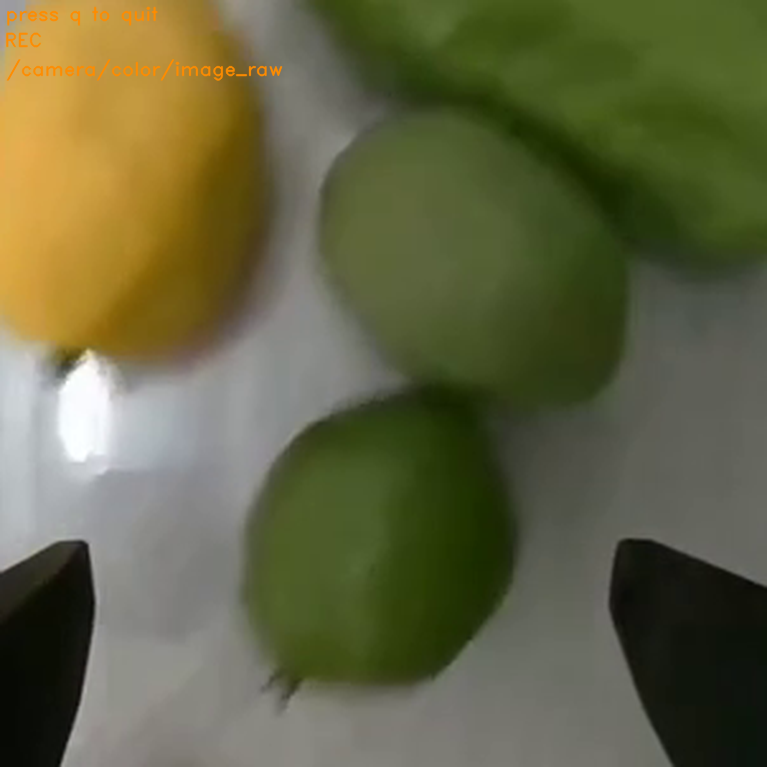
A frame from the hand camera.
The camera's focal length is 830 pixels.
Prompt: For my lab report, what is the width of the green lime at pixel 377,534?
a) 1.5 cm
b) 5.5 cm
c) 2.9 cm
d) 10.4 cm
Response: b)

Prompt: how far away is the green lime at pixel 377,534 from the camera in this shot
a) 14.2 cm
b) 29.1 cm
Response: a)

